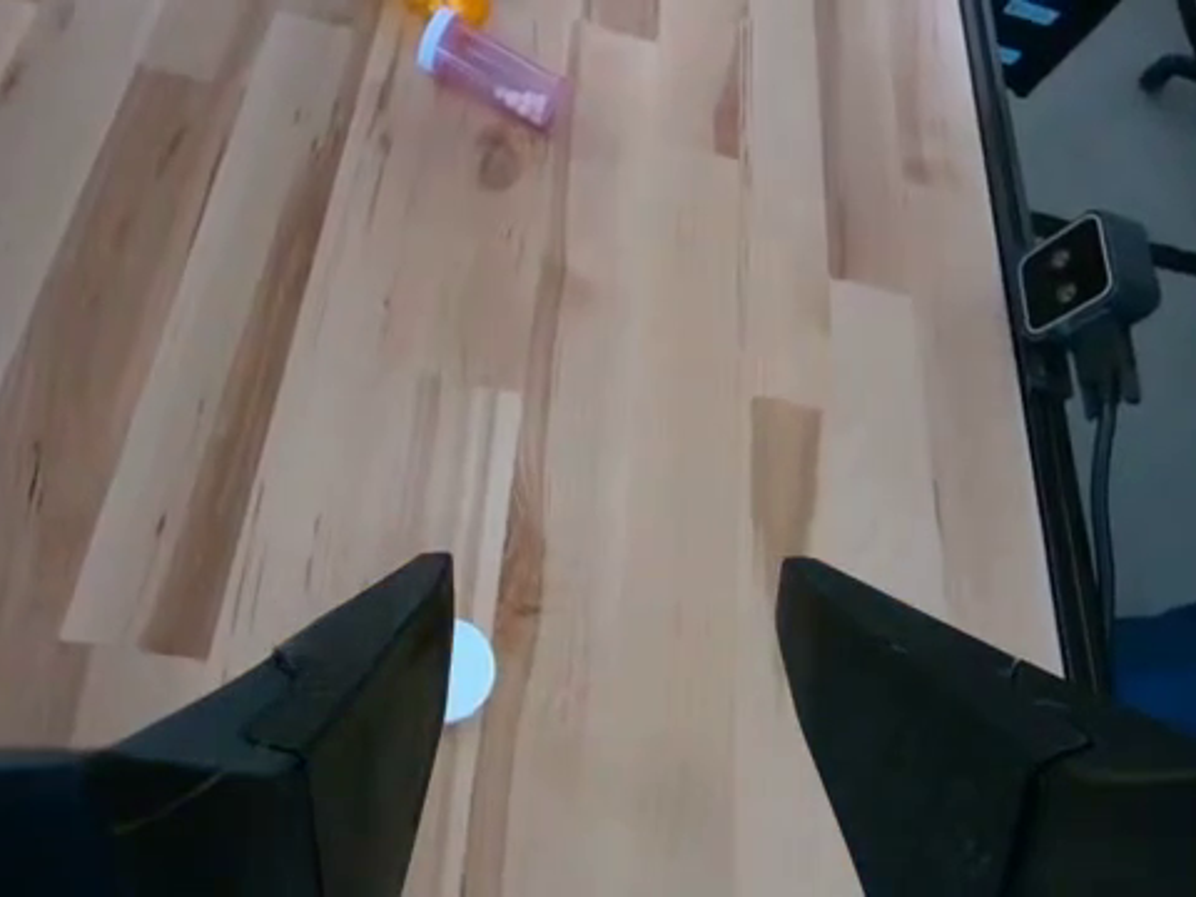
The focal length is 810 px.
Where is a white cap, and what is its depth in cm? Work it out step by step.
Position in the image: (472, 669)
Endpoints: (467, 718), (476, 629)
Size in the image = √((476 − 467)² + (718 − 629)²) = 89 px
Real size ≈ 2.2 cm
Depth = focal length × real size / size in the image = 810 × 2.2 / 89 = 20.0 cm
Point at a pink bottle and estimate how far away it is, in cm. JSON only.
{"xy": [472, 63], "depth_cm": 36.2}
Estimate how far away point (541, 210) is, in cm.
34.5
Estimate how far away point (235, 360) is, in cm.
28.9
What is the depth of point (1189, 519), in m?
1.460
